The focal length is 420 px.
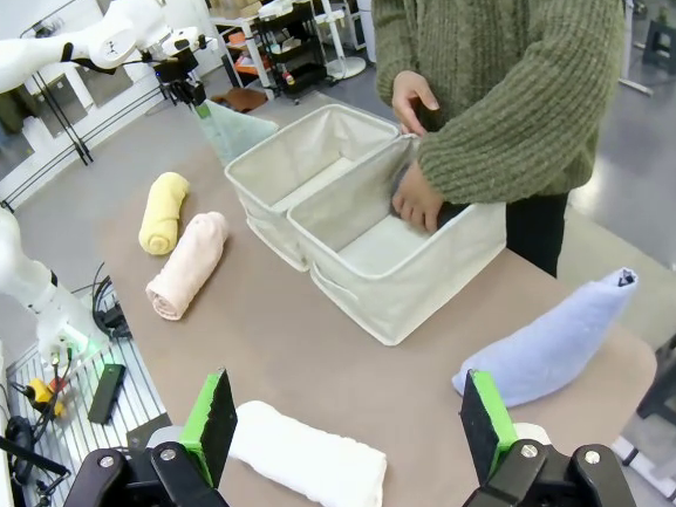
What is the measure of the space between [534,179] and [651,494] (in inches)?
51.63

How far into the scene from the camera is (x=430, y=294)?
1.929 ft

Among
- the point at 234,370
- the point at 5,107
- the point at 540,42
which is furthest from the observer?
the point at 5,107

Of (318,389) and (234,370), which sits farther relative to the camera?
(234,370)

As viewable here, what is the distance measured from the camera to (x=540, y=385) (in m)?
0.473

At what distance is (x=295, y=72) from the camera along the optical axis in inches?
127.83

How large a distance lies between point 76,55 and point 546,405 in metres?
1.015

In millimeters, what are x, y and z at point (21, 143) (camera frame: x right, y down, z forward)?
(-3154, -1126, 3316)

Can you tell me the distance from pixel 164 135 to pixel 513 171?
11.750 feet

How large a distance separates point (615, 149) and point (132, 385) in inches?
103.24

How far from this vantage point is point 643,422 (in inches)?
45.57

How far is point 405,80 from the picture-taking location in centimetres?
69.1

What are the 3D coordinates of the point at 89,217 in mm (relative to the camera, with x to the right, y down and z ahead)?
(-1921, -293, 2904)

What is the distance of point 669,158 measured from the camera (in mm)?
1958

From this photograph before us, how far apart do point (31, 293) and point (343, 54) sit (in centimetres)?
300.7

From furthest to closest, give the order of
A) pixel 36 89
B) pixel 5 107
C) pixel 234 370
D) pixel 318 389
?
pixel 36 89 > pixel 5 107 > pixel 234 370 > pixel 318 389

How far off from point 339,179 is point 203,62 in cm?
424.2

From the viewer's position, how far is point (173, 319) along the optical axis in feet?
2.397

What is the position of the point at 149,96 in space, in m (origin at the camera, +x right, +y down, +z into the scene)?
(-1.989, -1.671, 3.993)

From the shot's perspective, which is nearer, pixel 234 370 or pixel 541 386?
pixel 541 386

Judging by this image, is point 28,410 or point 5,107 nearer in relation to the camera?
point 28,410

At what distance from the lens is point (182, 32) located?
30.67 inches

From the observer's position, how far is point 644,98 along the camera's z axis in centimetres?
237.0
